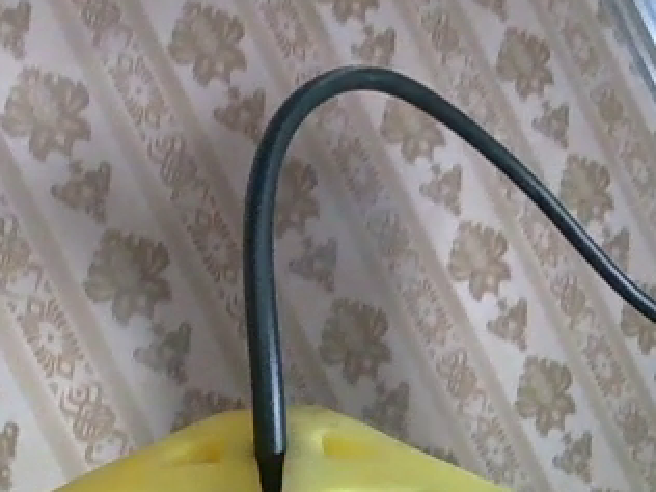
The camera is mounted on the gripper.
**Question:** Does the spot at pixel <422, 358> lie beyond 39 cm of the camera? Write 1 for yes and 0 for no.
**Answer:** 1

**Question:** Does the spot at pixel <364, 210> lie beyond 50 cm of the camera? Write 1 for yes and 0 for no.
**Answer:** 1

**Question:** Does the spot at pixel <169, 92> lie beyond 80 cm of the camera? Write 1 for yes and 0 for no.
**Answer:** 0

